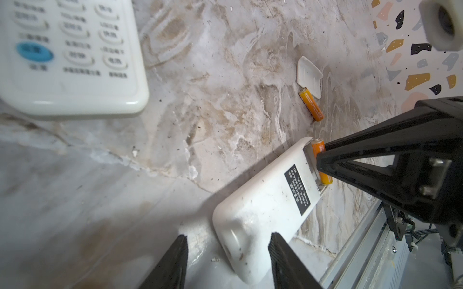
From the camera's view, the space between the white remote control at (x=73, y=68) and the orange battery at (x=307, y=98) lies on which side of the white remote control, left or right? right
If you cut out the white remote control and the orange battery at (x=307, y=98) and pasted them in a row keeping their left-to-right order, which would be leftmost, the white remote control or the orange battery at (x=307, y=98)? the white remote control
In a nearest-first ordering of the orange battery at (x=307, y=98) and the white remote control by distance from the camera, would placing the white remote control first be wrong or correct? correct
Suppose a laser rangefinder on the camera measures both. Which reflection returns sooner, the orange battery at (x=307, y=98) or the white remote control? the white remote control
